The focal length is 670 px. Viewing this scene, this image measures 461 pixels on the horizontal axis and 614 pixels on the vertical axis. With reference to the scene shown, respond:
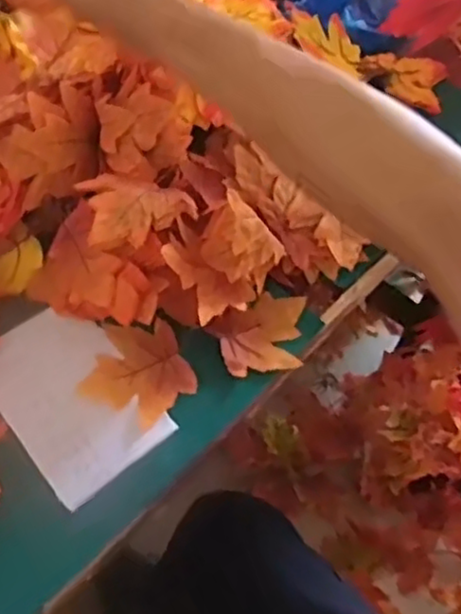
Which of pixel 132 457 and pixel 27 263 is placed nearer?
pixel 132 457

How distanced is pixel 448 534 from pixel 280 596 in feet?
1.760

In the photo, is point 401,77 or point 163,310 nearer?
point 163,310

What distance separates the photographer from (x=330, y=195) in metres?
0.380

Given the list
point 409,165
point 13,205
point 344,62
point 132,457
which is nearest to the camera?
point 409,165

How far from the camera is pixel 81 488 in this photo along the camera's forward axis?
1.519 ft

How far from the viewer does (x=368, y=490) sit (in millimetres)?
1173

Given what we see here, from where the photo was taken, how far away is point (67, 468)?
0.471 m

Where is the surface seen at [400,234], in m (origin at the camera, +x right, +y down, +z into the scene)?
(0.092, -0.042, 0.366)

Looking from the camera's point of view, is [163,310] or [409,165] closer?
[409,165]

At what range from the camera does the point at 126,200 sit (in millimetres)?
474

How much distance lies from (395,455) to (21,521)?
773mm

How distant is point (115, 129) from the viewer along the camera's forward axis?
493 mm

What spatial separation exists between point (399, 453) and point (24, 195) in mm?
791

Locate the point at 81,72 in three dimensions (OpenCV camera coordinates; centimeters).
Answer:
(-12.5, -19.8, 53.4)

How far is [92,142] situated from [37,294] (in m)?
0.128

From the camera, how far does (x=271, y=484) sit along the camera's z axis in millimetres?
1154

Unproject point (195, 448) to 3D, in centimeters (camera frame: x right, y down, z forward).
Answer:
(-2.6, 9.4, 50.0)

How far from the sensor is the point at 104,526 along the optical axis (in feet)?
1.531

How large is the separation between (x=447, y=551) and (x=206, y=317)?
2.636ft

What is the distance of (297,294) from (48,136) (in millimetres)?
238

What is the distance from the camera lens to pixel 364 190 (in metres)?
0.368

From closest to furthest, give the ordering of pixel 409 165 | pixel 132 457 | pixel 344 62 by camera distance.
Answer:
pixel 409 165 < pixel 132 457 < pixel 344 62
